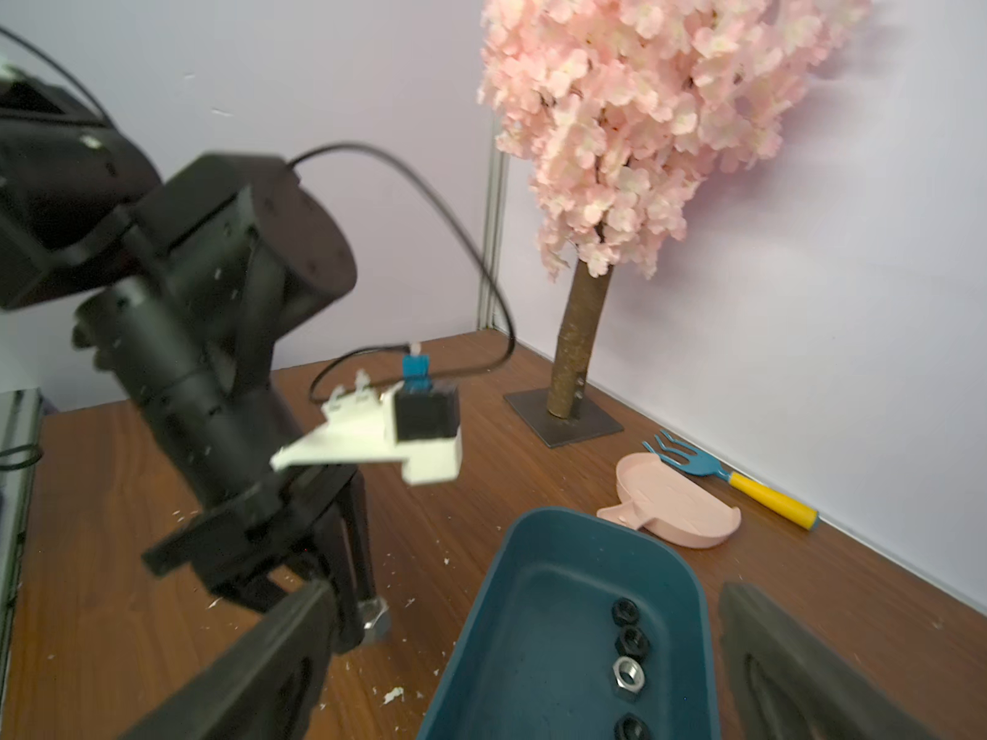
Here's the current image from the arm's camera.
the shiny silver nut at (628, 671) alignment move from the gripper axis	right 9 centimetres, down 27 centimetres
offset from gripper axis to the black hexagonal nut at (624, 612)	right 10 centimetres, down 27 centimetres
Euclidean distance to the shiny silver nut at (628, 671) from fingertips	31 centimetres
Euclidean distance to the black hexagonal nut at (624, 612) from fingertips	34 centimetres
